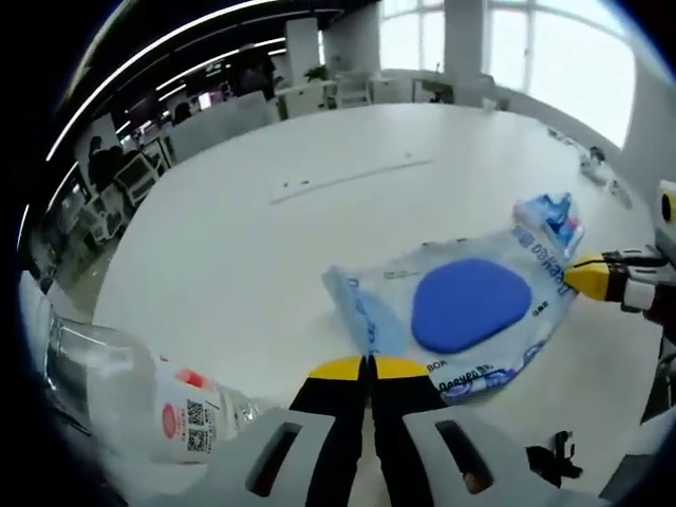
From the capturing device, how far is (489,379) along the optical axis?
0.122 metres

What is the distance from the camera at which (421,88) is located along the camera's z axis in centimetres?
209.9

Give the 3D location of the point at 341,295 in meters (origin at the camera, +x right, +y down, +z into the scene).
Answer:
(-0.014, 0.024, 0.154)

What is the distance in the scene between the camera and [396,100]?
2573 millimetres

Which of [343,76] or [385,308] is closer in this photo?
[385,308]

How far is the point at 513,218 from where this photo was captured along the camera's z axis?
0.868 ft

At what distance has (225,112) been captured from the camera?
643 millimetres

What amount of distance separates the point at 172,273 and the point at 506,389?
0.400 meters

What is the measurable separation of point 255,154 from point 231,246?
344 mm

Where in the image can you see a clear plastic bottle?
(147, 406)

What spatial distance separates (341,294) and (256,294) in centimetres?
10.5

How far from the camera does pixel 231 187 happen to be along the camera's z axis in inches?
14.31

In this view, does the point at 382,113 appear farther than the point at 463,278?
Yes

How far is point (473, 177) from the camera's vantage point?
13.26 inches

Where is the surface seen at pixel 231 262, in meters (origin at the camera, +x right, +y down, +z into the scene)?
(-0.154, 0.002, 0.234)

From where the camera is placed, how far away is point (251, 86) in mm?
1546

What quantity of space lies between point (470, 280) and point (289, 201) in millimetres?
259

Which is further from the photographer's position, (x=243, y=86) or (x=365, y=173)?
(x=243, y=86)
